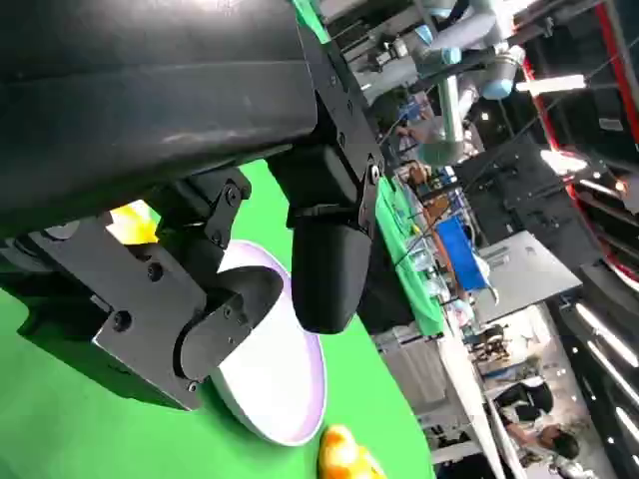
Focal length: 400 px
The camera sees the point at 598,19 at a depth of 4.08 m.
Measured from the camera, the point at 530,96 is 5.53 m away.
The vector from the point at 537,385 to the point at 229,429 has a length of 4.12 m.
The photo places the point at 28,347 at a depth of 0.19 m.
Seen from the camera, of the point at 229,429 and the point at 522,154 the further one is the point at 522,154.
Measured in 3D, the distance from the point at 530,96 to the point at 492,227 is 4.06 m.
